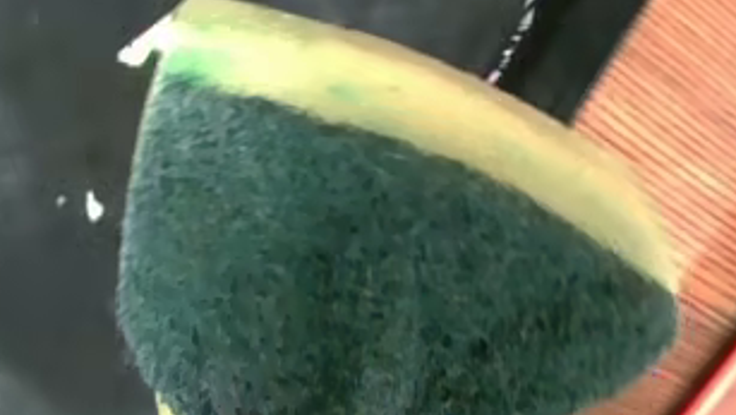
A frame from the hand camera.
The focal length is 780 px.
sponge position in the image	(379, 277)
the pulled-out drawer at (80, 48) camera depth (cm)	Not in this picture.
range to the surface at (535, 265) (cm)	8
